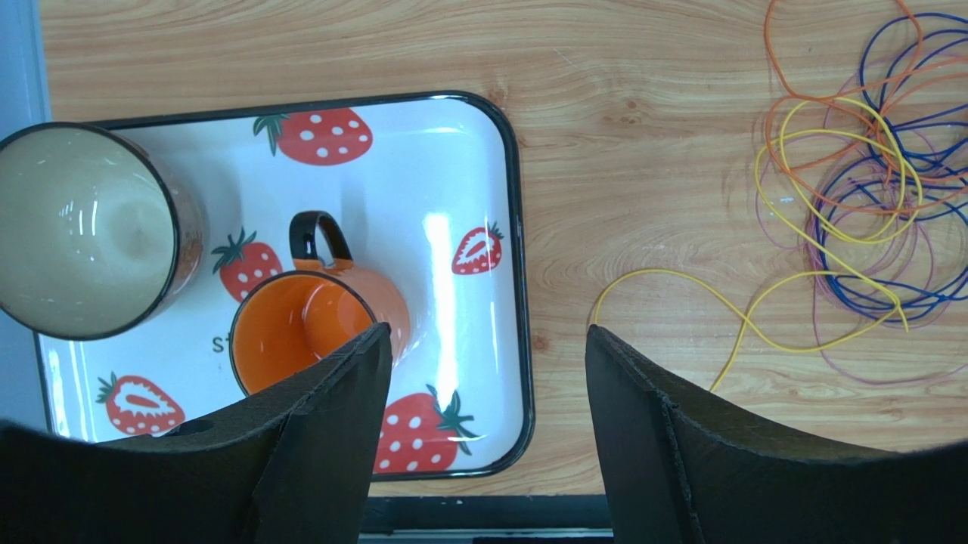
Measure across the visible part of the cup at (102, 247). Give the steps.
Real size ≈ 12.5 cm
Opposite edges: (102, 129), (102, 338)
Size in pixels = 338 - 129 = 209 px
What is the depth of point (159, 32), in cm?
34.4
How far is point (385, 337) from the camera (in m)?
0.136
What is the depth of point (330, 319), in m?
0.346
